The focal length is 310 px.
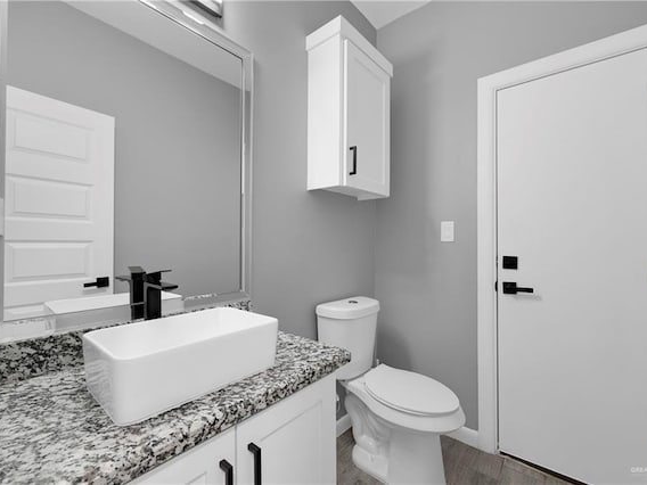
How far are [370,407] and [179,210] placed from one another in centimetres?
116

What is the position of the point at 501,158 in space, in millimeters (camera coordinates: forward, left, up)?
(1641, -950, 445)

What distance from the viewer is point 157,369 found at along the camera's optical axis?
0.58 metres

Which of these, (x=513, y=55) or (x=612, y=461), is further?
(x=513, y=55)

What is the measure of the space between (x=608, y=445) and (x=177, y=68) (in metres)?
2.36

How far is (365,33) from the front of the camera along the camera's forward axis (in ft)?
6.73

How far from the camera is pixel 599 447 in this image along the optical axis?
4.56 feet

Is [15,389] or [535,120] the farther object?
[535,120]

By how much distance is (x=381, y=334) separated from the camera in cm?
213

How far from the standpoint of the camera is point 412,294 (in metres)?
1.96

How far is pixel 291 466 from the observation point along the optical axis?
76 centimetres

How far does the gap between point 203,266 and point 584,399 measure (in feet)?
5.89

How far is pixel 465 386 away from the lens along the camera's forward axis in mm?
1758

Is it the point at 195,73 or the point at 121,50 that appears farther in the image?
the point at 195,73

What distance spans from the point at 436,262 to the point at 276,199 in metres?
1.04

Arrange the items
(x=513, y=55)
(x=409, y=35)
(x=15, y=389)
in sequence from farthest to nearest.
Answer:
(x=409, y=35), (x=513, y=55), (x=15, y=389)

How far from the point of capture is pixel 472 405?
174 cm

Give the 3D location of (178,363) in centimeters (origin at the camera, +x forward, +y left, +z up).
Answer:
(61, 28, -23)

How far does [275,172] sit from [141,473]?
117 centimetres

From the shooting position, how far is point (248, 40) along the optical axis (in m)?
1.34

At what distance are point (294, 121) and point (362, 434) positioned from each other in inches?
64.2

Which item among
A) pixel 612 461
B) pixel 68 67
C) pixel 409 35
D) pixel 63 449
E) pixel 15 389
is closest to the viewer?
pixel 63 449

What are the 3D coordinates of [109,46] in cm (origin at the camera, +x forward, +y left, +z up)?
(93, 62, 57)
